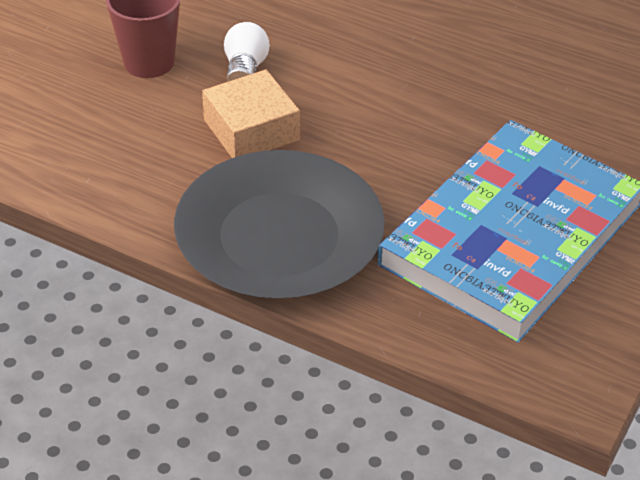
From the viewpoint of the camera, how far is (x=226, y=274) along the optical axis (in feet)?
3.844

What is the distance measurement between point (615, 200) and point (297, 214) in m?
0.272

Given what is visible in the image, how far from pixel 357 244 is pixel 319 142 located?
5.76 inches

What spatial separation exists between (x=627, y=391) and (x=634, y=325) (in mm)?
70

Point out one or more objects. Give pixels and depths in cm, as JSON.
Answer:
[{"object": "bulb", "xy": [245, 49], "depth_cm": 134.5}, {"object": "plate", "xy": [279, 223], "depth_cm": 122.7}]

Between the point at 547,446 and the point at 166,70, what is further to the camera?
the point at 166,70

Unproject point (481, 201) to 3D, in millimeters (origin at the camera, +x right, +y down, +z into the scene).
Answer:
(138, -33, 1220)

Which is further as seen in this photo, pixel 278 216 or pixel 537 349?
pixel 278 216

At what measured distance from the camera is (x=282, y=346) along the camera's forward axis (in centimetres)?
209.5

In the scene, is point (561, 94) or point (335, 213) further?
point (561, 94)

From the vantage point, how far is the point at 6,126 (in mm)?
1318

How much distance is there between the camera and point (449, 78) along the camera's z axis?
1.375 metres

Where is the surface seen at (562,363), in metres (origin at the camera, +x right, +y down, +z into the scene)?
(0.191, 0.097, 1.127)

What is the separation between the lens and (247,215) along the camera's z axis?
1234 millimetres

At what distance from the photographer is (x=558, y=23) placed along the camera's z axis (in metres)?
1.438

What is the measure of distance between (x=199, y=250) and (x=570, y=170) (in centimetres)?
33.1

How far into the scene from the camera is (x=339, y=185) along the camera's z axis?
124.7cm

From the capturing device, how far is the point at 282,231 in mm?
1221
